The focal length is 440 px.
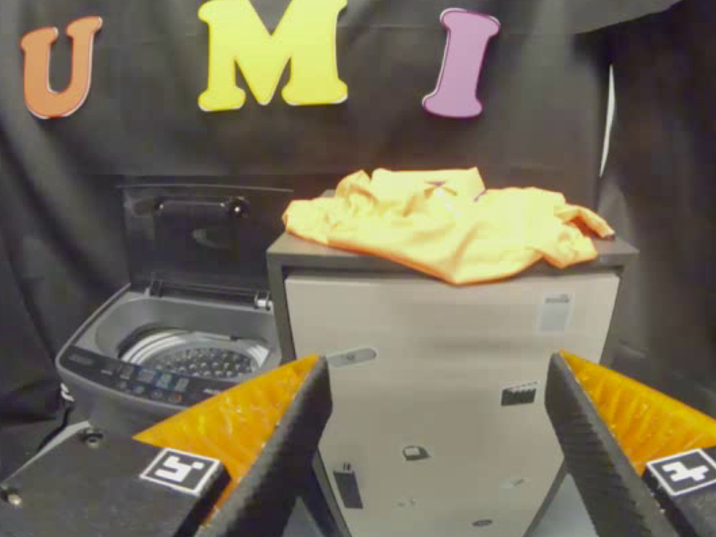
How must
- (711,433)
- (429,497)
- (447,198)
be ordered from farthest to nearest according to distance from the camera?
(429,497) > (447,198) > (711,433)

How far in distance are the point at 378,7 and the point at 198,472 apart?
3.295 ft

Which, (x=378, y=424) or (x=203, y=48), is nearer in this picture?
(x=378, y=424)

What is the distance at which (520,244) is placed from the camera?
15.72 inches

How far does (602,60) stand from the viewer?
74.4cm

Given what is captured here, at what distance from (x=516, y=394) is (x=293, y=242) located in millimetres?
322

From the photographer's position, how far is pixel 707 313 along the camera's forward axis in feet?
1.987

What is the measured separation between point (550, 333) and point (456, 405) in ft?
0.489

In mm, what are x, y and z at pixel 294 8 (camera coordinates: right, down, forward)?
(-175, -644, 803)

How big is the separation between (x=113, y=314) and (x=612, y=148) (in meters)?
1.138

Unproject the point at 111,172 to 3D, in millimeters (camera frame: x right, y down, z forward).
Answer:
(-672, -246, 1001)

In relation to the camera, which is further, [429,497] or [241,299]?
[241,299]

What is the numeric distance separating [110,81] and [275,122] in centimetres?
48.9

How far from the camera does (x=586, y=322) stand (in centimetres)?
42.5

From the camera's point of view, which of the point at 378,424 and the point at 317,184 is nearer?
the point at 378,424

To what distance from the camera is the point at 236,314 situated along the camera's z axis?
29.69 inches

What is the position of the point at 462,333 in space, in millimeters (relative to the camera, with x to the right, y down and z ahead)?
(104, 79, 437)

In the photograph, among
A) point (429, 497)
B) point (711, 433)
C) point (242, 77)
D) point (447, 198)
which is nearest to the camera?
point (711, 433)

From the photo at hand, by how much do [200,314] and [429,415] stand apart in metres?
0.466

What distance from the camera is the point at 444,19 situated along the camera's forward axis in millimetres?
804

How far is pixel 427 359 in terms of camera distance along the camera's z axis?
1.495ft

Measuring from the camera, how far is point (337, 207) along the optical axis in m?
0.495

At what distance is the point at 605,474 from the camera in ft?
0.273
